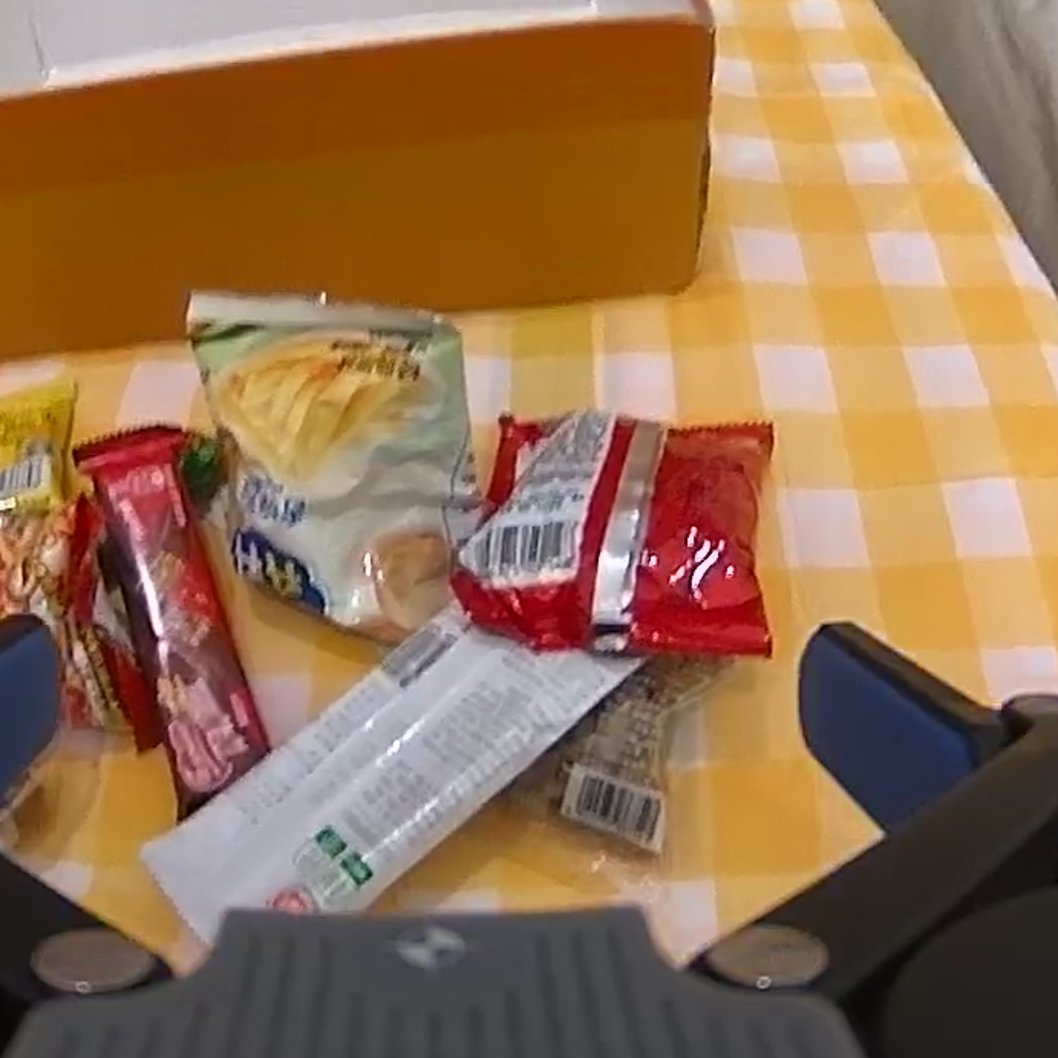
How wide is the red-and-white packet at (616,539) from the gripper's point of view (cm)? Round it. 7 cm
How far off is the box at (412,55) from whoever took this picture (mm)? 342 mm
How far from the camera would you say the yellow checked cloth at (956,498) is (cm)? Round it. 34 cm
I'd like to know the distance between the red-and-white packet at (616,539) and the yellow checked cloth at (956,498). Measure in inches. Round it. 5 in
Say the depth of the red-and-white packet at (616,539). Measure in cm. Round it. 29 cm
